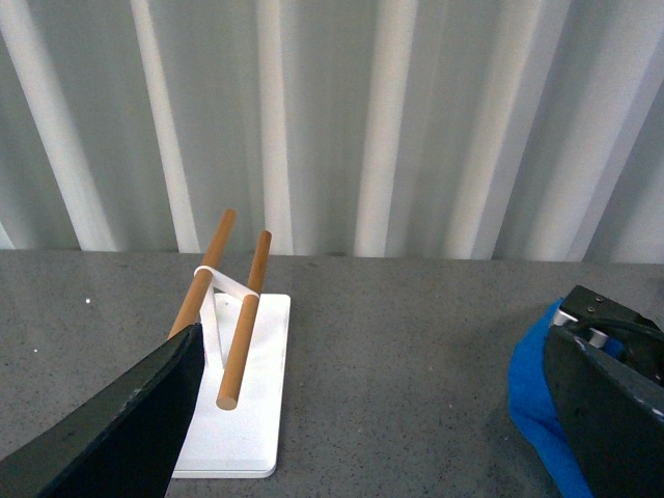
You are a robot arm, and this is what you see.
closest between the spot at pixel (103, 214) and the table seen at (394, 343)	The table seen at (394, 343)
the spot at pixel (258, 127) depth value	0.597 m
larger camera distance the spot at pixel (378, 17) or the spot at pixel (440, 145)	The spot at pixel (440, 145)
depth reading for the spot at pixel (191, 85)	0.538 m
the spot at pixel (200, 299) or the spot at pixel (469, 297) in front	The spot at pixel (200, 299)
